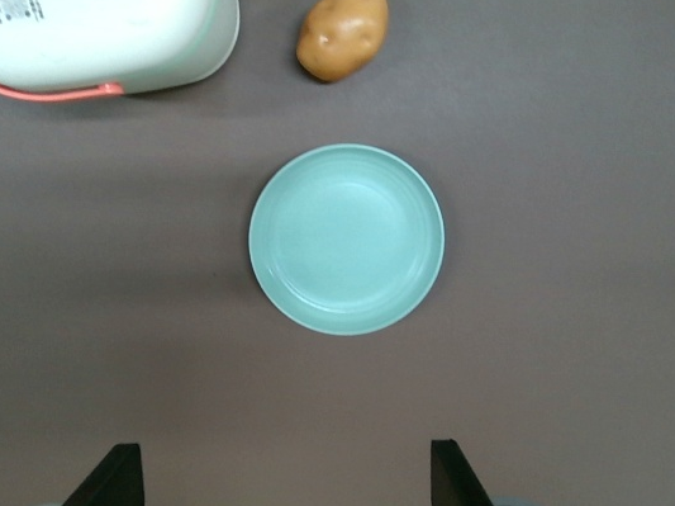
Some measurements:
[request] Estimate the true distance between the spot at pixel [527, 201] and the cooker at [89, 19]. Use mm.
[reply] Approx. 427 millimetres
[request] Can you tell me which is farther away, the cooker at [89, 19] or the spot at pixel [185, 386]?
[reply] The spot at pixel [185, 386]
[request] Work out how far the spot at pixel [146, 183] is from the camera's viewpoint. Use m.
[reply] Approx. 0.503 metres
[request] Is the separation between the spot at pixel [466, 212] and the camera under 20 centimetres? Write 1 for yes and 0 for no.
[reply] 0
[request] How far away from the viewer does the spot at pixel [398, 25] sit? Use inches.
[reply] Approx. 18.7 inches
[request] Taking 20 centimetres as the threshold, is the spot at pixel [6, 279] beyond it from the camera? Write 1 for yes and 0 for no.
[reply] 1
